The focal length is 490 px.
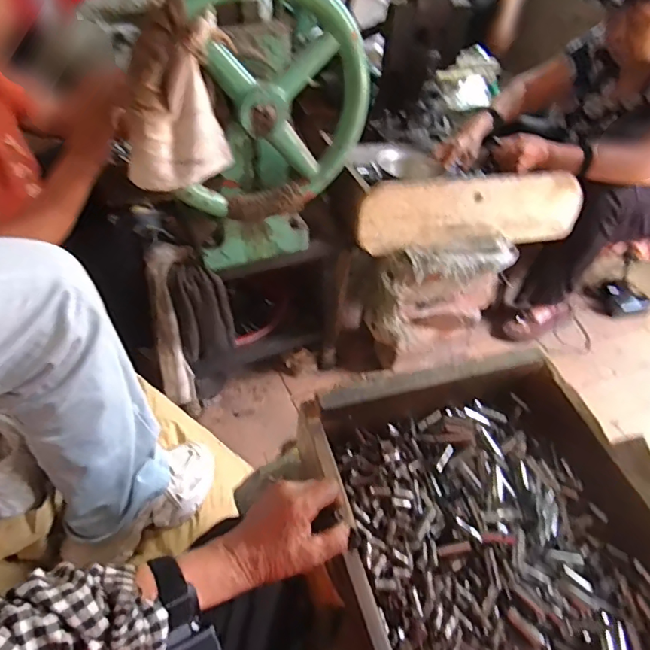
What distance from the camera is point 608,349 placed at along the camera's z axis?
136.8cm

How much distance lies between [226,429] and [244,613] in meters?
0.63

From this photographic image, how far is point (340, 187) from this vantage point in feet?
4.16

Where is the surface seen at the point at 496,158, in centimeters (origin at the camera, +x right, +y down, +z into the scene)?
(38.8, -37.8, 112.3)

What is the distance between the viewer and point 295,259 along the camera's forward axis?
97.6 cm

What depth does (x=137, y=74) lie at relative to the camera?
24.57 inches

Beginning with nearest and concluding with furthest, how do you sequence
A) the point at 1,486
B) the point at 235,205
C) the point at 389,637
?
1. the point at 389,637
2. the point at 1,486
3. the point at 235,205

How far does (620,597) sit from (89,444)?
0.58 m

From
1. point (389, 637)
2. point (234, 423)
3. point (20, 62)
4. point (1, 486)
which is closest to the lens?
point (389, 637)

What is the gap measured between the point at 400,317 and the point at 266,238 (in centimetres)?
35.6

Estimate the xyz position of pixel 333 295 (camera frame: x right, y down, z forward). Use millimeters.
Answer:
(21, -72, 1194)

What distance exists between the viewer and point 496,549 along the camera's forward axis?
1.713 feet

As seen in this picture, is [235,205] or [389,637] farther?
[235,205]

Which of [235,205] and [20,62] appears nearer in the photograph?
[235,205]

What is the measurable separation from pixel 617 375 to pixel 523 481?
947 millimetres

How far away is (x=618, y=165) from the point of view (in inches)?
46.68

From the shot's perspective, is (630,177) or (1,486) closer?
(1,486)

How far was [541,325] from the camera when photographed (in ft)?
4.46

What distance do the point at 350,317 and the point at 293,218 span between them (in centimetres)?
57.0

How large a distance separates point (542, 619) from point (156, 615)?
369mm

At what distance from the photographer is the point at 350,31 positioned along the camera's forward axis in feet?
2.24

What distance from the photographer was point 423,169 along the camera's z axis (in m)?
1.09

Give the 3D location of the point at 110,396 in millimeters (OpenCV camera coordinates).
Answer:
(-241, 80, 555)
